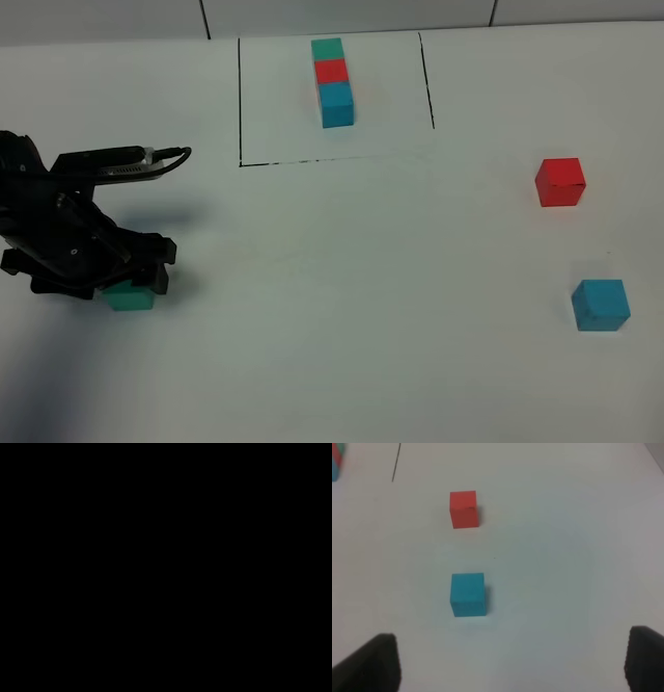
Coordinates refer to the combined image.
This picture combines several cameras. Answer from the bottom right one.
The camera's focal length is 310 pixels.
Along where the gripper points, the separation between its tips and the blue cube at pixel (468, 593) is 22.8 centimeters.
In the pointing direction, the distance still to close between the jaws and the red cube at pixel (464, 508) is 35.0 centimeters.
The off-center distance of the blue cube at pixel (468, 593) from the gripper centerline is 3.7 centimeters left.
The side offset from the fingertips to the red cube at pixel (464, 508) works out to 5.0 centimeters left.
